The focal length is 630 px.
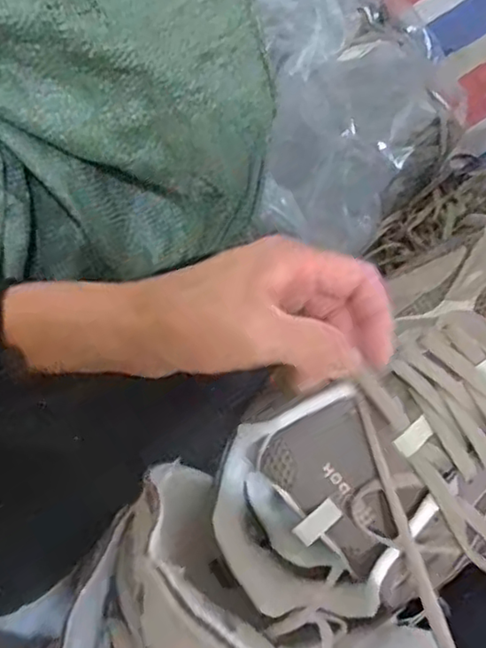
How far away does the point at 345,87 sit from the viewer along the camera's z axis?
70.0cm

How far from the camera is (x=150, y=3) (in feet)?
1.463

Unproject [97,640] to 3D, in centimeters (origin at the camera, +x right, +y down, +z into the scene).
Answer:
(-5.8, 12.6, 25.7)

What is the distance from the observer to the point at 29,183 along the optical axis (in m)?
0.496

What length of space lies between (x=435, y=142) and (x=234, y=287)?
0.599 meters

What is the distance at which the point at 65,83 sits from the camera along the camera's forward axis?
0.448 meters

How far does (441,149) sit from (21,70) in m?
0.526

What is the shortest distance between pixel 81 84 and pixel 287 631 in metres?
0.376

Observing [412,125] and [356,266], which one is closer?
[356,266]

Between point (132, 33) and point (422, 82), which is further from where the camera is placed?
point (422, 82)

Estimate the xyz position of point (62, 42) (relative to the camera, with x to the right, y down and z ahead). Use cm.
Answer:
(-12.2, -19.0, 42.1)

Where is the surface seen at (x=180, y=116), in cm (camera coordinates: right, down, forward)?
(-4.7, -15.4, 46.4)

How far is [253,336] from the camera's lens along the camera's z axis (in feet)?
0.841

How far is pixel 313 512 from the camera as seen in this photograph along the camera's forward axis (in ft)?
0.993

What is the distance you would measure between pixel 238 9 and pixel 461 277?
272 millimetres

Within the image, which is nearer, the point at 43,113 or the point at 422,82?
the point at 43,113

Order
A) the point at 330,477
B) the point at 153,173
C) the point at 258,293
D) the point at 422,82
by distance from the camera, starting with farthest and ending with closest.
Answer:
the point at 422,82 → the point at 153,173 → the point at 330,477 → the point at 258,293

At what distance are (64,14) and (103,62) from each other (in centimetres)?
3.9

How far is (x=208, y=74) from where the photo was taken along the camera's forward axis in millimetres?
456

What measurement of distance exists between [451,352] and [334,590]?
14.2 cm

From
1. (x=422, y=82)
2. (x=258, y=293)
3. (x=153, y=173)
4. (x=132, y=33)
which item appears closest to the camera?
(x=258, y=293)

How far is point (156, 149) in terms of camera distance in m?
0.482

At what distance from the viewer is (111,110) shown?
1.509ft
